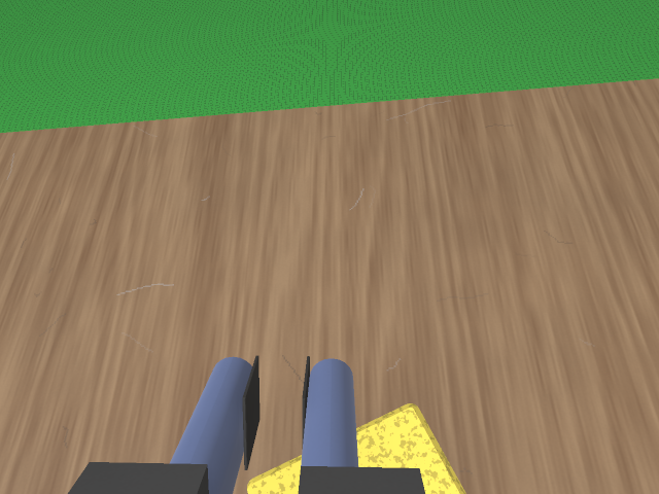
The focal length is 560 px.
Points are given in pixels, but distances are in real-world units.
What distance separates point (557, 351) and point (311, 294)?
0.322ft

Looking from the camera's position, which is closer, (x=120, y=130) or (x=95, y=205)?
(x=95, y=205)

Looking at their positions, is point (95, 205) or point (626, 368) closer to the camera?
point (626, 368)

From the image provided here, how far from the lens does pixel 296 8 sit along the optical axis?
1.766 metres

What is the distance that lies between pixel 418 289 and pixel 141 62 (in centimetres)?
168.1

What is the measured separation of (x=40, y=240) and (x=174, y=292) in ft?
0.260

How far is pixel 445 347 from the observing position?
0.215 metres

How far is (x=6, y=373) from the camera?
0.229 metres

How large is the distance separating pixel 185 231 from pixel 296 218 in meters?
0.052

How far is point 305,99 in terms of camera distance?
1513mm

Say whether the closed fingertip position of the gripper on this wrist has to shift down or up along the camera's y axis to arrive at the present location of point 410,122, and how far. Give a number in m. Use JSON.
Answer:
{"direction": "up", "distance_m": 0.107}

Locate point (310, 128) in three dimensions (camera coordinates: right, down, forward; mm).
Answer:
(-10, -62, 293)

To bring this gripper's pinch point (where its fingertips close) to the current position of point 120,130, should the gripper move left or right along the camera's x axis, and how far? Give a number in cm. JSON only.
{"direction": "left", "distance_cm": 10.1}

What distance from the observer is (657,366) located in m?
0.202

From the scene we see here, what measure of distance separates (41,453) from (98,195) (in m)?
0.127

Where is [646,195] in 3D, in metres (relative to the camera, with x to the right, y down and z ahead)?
(0.139, -0.023, 0.246)

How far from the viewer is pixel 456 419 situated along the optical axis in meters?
0.199

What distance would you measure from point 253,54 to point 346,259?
5.056 ft

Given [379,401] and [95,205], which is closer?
[379,401]

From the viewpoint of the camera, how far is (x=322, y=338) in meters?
0.223

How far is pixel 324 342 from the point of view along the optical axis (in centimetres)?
22.2

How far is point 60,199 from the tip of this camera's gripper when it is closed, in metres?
0.179

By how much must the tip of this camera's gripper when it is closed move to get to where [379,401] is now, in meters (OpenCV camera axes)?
(0.033, 0.014, 0.034)

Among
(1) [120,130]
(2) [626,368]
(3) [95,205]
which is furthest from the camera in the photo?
(1) [120,130]

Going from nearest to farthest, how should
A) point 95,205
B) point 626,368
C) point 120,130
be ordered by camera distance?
point 626,368
point 95,205
point 120,130

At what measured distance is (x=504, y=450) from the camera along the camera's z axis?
0.191m

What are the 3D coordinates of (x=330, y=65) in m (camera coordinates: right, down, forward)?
(0.001, -0.515, 1.585)
